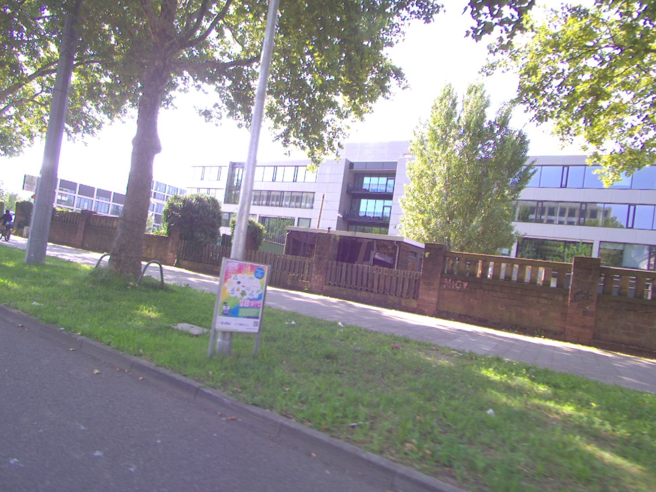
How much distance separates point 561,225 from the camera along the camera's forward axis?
43066 millimetres

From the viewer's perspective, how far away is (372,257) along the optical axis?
17.4 m

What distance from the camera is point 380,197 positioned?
57.2 m

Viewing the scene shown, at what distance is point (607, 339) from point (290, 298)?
981 centimetres

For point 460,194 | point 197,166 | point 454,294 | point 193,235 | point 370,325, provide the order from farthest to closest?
point 197,166
point 460,194
point 193,235
point 454,294
point 370,325

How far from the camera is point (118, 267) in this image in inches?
395

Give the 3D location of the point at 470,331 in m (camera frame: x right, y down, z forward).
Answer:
(4.17, 2.40, 11.83)

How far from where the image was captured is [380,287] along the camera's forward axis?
1577 cm

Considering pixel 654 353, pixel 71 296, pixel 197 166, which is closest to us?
pixel 71 296

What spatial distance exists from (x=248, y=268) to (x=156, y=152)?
6.81 meters

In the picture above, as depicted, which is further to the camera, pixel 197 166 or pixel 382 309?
pixel 197 166

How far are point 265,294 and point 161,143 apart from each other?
23.2 feet

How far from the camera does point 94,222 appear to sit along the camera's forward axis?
26.4 m

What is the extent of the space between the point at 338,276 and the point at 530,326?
7.16 meters

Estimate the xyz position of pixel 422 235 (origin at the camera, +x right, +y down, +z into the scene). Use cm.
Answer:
(611, -62, 2625)

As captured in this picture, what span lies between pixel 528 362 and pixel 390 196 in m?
49.4

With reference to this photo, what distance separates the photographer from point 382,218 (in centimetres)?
5630

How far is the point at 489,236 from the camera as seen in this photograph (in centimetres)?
2521

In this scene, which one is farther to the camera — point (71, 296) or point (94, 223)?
point (94, 223)

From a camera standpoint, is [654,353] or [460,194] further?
[460,194]

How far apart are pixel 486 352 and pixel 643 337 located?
6.47 metres

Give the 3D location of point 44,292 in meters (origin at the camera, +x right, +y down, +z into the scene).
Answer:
(-5.42, 0.85, 7.60)

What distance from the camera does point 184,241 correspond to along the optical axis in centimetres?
2155
